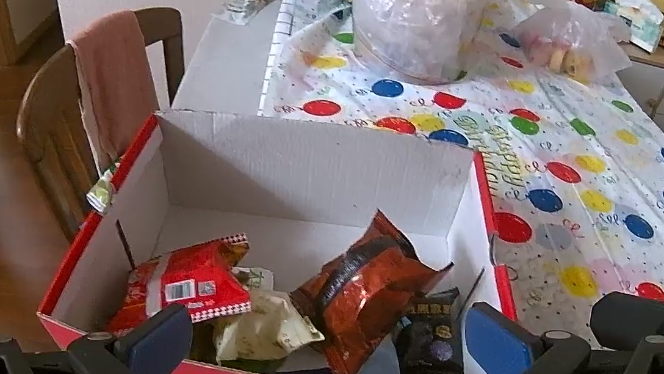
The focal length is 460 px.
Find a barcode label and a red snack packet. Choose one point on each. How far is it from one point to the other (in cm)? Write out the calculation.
Barcode label: at (183, 289), depth: about 28.3 cm
Red snack packet: at (363, 292), depth: about 28.3 cm
Offset in the image plane: about 11.6 cm
Depth offset = 28.3 - 28.3 = 0.0 cm
Distance = sqrt(offset in the image plane^2 + depth offset^2) = sqrt(11.6^2 + 0.0^2) = 11.6 cm
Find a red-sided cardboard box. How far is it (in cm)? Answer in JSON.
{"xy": [200, 176], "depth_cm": 41.1}
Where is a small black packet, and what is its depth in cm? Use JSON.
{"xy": [427, 333], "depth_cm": 33.1}
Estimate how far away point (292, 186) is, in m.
0.413
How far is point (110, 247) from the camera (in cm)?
30.6
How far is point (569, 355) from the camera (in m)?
0.082
